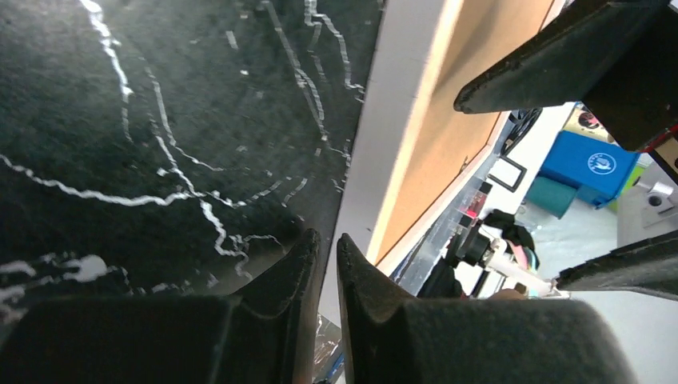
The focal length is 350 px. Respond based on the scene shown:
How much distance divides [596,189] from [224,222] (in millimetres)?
2807

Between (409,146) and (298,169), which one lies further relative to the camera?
(409,146)

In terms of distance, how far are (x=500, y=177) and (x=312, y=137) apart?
2.35 m

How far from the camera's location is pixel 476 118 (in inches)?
11.65

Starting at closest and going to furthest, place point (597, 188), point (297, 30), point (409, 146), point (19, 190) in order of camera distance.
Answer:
point (19, 190) < point (297, 30) < point (409, 146) < point (597, 188)

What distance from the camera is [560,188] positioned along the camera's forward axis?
2.38m

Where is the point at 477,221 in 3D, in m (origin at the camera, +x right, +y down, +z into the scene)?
(0.445, 0.079, 1.057)

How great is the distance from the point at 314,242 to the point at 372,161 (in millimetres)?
41

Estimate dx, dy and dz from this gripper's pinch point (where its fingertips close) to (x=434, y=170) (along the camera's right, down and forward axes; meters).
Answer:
(0.076, -0.036, 0.101)

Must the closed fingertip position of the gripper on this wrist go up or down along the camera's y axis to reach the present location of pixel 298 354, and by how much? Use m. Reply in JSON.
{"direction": "down", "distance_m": 0.017}

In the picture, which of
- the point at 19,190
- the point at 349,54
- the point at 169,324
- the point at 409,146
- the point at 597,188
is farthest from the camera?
the point at 597,188

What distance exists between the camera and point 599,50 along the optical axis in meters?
0.15

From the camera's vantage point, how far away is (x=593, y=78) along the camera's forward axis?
16.6 centimetres

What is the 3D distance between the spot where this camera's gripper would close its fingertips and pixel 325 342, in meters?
0.16

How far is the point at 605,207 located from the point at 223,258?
3.01m

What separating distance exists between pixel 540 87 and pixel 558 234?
2693 millimetres

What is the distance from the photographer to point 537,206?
2.44 m

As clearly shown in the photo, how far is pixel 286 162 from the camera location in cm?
11.2

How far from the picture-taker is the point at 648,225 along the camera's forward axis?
0.79 m

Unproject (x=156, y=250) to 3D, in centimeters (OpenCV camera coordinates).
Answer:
(-4.3, 1.3, 8.4)

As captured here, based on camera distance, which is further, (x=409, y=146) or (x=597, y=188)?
(x=597, y=188)

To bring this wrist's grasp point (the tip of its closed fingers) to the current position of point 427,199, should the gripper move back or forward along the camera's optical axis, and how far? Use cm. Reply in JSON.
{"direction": "forward", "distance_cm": 12.3}

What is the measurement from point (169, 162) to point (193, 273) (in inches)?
1.52

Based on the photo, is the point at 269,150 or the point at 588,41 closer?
the point at 269,150

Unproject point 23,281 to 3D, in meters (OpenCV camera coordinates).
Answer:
(-0.056, 0.015, 0.061)

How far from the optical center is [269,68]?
86 mm

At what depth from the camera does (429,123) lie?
192 mm
